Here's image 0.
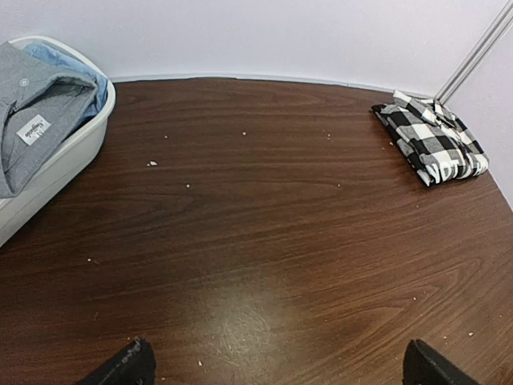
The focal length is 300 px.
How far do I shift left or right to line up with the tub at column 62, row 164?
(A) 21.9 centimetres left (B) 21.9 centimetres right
A
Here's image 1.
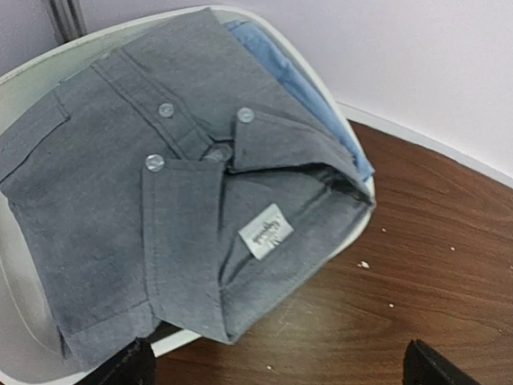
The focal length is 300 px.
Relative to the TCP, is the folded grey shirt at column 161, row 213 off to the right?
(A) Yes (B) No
B
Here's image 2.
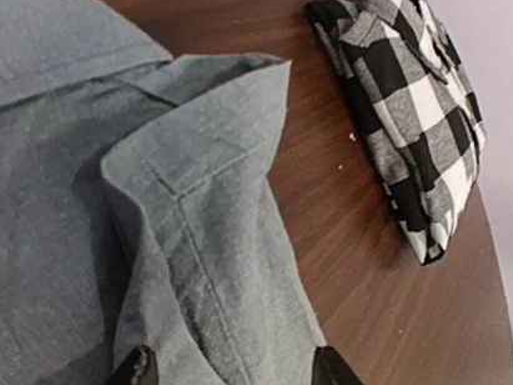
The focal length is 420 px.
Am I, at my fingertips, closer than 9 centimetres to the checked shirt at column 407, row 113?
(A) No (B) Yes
A
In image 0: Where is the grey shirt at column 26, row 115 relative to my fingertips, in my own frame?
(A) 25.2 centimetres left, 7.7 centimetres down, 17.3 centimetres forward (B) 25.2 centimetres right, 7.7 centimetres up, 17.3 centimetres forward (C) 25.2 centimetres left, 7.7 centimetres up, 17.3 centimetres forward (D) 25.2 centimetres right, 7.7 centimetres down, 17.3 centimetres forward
C
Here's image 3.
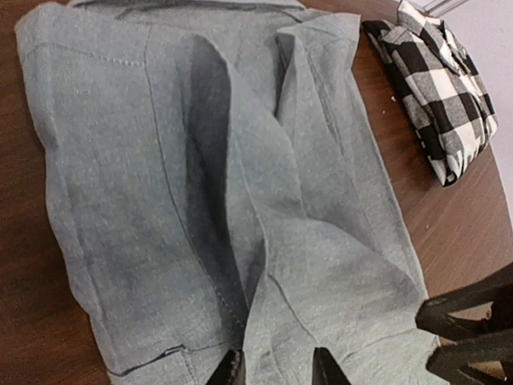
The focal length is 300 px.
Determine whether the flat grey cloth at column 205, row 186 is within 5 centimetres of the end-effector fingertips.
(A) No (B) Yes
A
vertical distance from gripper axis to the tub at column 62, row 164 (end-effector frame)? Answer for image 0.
2.0 centimetres up
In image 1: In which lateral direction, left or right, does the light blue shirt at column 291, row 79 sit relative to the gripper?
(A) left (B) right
B
